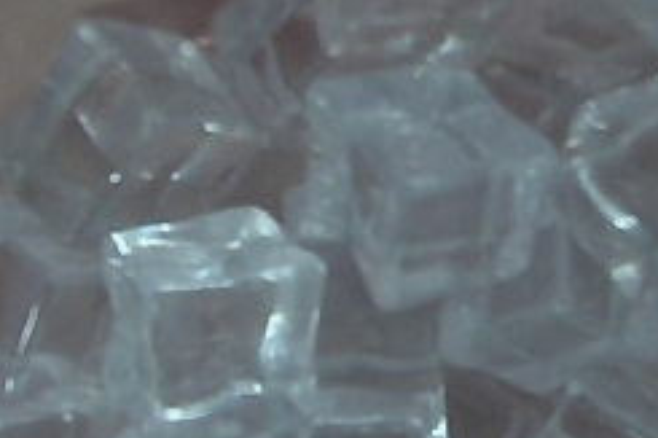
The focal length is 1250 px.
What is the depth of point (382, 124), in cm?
15.8
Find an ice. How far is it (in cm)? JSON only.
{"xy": [132, 138], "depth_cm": 16.0}
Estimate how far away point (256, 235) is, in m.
0.164
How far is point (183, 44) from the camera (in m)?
0.161
